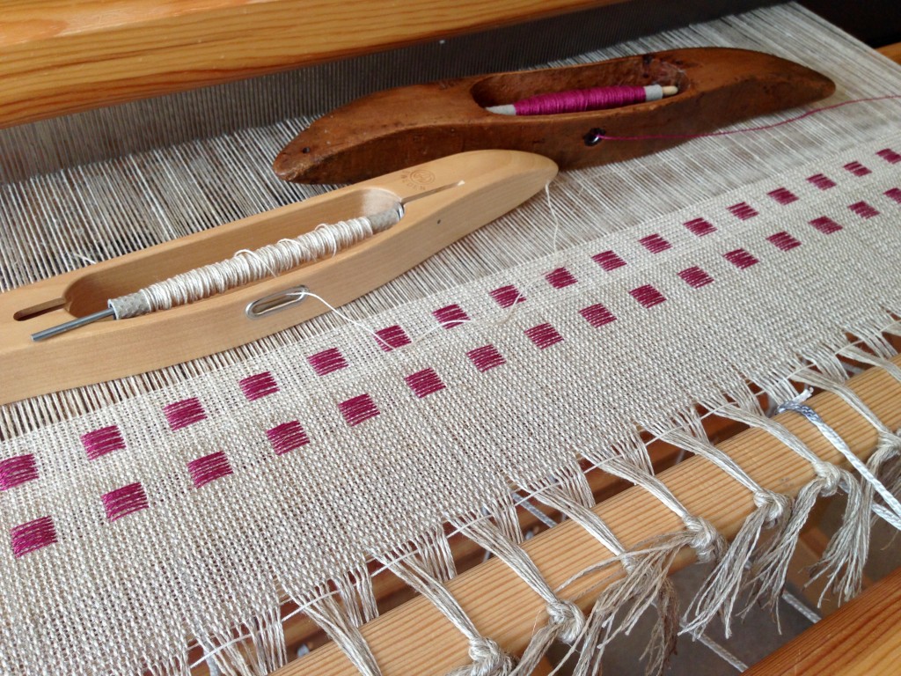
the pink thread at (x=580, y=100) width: 1.2cm
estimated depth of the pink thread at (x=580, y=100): 66.5cm
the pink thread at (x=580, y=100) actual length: 7.0cm
